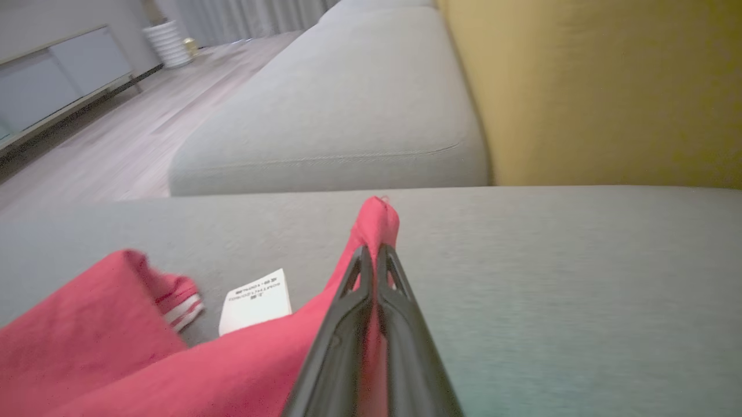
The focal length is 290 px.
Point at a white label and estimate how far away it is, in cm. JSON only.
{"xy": [257, 300], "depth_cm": 20.4}
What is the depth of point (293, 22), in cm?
303.3
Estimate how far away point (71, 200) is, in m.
1.175
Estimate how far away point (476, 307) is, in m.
0.178
